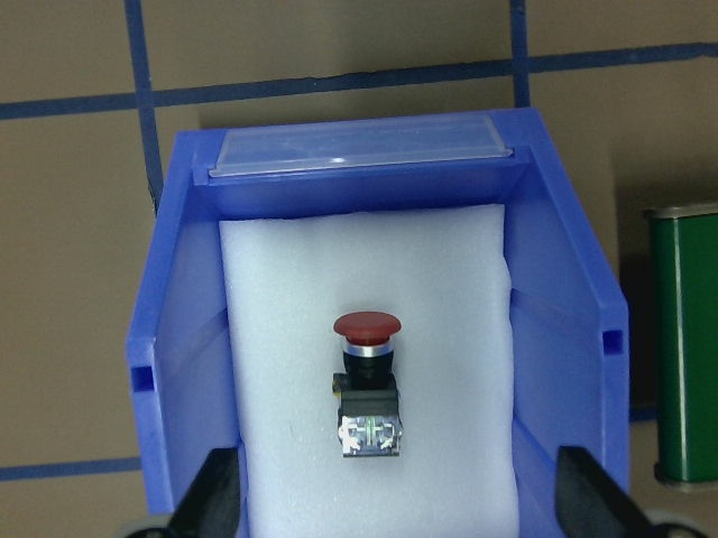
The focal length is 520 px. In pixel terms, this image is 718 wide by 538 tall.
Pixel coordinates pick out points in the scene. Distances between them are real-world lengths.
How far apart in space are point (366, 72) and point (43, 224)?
22.9 cm

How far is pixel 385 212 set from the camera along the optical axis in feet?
1.02

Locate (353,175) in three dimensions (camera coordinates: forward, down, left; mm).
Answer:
(273, -50, 4)

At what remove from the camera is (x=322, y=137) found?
281 mm

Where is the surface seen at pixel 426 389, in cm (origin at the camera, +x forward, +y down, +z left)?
(32.1, 7.3, -4.0)

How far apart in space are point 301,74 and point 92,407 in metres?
0.26

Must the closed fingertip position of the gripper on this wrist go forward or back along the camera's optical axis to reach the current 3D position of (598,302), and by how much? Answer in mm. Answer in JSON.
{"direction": "forward", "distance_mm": 49}

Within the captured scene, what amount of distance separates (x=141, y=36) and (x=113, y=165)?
0.08 m

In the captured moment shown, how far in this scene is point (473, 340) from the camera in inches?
12.50

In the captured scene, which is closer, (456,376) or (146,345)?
(146,345)

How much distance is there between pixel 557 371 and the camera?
10.09 inches

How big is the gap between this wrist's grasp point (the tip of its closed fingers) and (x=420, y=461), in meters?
0.18

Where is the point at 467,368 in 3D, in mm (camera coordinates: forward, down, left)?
(320, 60, -65)

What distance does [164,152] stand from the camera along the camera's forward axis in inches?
13.03

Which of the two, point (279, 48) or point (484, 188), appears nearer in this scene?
point (484, 188)

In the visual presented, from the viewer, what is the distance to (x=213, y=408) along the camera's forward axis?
10.92 inches

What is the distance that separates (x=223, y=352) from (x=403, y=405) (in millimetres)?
114

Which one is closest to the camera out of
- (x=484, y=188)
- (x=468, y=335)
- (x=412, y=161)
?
(x=412, y=161)

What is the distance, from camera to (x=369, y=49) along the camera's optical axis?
327mm

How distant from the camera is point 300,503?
12.92 inches

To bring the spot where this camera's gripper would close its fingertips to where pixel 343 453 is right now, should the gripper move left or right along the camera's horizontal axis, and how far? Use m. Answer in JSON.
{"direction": "left", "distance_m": 0.023}

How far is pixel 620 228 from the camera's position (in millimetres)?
346

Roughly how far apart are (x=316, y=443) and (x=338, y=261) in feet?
0.38

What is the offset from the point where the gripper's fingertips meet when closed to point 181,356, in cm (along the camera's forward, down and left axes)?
(7.6, -1.8, 9.4)

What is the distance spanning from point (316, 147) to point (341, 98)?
7.1 centimetres

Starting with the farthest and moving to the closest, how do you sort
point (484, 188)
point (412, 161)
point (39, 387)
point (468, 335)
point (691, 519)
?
point (691, 519) → point (39, 387) → point (468, 335) → point (484, 188) → point (412, 161)

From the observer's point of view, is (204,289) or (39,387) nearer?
(204,289)
